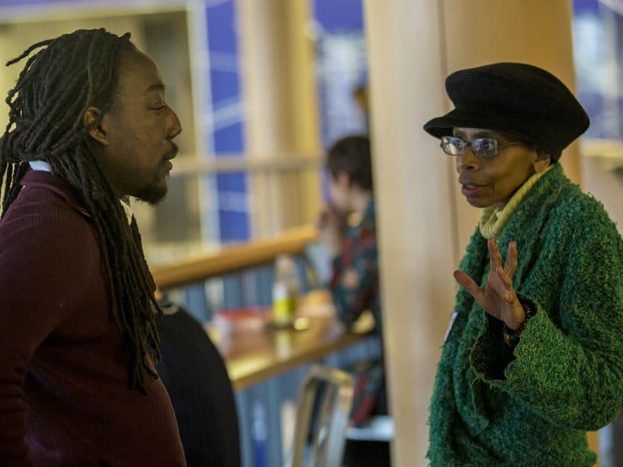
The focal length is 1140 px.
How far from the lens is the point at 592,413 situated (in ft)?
6.38

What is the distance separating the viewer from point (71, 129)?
1731 mm

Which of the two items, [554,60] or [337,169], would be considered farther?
[337,169]

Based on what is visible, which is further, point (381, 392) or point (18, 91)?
point (381, 392)

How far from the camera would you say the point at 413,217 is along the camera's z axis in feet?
9.73

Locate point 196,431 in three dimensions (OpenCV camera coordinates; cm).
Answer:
(-27, 46, 266)

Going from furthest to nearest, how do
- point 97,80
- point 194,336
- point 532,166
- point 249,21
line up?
point 249,21 > point 194,336 > point 532,166 > point 97,80

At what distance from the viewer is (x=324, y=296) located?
16.9 ft

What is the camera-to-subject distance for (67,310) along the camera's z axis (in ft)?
5.33

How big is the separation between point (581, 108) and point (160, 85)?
2.56 ft

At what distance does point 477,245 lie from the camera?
2.21m

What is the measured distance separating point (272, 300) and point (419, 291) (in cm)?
233

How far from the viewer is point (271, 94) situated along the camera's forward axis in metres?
9.35

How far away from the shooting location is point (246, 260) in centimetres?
497

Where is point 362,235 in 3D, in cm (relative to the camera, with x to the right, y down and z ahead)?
(19, 1, 429)

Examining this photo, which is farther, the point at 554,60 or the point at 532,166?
the point at 554,60

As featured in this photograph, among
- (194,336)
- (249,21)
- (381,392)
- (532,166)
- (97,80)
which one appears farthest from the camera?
(249,21)

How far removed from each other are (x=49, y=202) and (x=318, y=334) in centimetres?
274

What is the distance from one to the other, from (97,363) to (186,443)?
3.31 feet

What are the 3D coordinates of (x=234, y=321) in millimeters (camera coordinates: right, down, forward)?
(-313, 358, 4600)

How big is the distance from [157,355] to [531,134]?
77cm

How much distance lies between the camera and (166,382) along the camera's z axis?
2.65 m

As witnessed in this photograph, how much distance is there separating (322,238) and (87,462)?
2.93m
